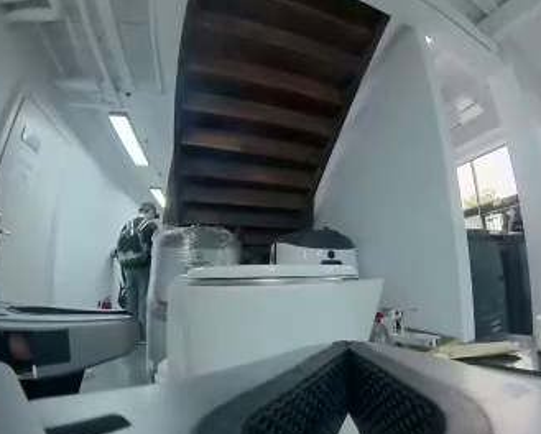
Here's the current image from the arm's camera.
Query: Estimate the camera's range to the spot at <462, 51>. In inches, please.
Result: 50.6
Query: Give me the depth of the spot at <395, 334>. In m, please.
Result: 0.501
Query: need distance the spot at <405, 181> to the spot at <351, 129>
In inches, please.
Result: 34.6
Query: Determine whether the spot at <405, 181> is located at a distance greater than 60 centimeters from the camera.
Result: yes
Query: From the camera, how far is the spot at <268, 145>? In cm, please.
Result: 210.8
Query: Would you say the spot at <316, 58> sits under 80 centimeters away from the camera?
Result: no
